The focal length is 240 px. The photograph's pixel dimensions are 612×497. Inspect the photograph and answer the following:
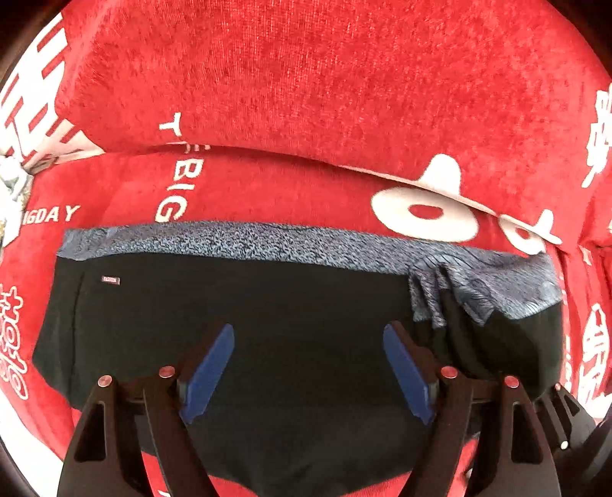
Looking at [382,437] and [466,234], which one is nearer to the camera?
[382,437]

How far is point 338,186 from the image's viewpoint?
238 millimetres

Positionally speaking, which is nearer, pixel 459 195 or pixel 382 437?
pixel 382 437

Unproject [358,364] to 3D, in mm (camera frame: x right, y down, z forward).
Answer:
(38, 79, 163)

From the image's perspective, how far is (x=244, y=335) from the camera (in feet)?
0.527

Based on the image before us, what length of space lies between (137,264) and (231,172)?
5.29 inches

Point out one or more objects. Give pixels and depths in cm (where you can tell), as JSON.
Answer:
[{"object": "red printed blanket", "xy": [306, 76]}, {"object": "black pants", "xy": [245, 317], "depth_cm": 16.6}]

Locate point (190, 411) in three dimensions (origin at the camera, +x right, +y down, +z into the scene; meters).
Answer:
(-0.042, 0.055, 0.065)

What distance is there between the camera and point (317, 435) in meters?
0.137

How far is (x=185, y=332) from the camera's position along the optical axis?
0.154 meters

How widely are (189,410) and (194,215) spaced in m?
0.196

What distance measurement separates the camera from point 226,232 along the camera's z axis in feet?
0.628

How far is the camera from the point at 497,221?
25.5cm

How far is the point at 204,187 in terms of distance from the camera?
22.7cm

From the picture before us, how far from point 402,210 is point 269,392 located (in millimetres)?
218

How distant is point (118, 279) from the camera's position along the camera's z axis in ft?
0.530

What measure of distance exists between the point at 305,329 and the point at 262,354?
0.120 ft
